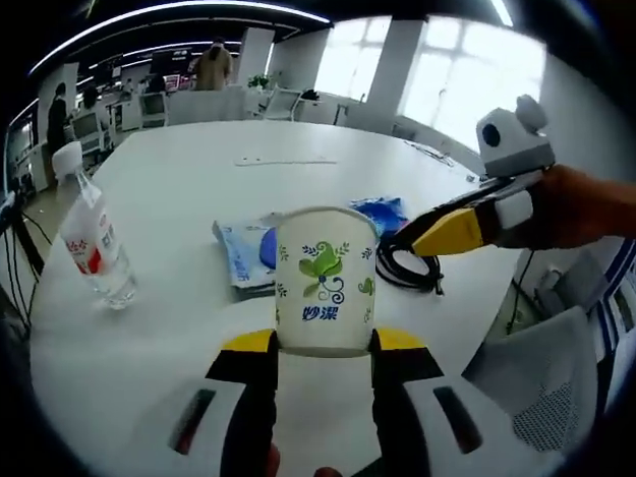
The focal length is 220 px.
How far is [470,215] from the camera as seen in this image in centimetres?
11.1

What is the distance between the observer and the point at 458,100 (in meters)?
1.731

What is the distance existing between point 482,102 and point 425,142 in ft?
3.255

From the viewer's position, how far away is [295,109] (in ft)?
8.580

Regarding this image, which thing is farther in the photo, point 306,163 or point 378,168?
point 378,168

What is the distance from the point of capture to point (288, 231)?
0.115 m

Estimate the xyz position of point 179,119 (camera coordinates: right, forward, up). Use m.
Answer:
(-0.706, 0.795, 0.597)

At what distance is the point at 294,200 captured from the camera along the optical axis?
0.390 metres

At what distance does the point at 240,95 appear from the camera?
0.925 metres

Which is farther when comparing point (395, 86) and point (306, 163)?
point (395, 86)

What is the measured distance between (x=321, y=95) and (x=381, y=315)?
13.945ft

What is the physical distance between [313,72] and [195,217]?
5.014 metres

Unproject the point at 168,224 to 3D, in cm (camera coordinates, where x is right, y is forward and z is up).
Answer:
(-23.0, 27.1, 2.1)

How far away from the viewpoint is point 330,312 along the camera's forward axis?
0.314 ft

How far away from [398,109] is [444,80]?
2.703ft

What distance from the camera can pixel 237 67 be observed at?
387.0cm

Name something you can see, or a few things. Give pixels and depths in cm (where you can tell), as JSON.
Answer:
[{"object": "clear water bottle", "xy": [93, 235]}, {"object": "white paper cup", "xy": [326, 279], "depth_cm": 10.1}]
